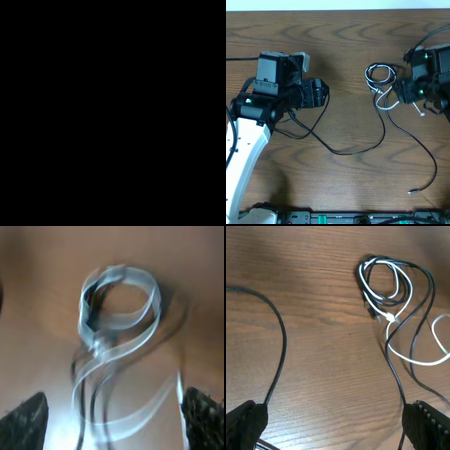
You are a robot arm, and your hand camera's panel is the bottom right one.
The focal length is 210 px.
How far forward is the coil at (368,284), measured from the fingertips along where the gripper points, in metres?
~0.287 m
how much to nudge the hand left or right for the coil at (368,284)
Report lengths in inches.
Right: 2.1 in
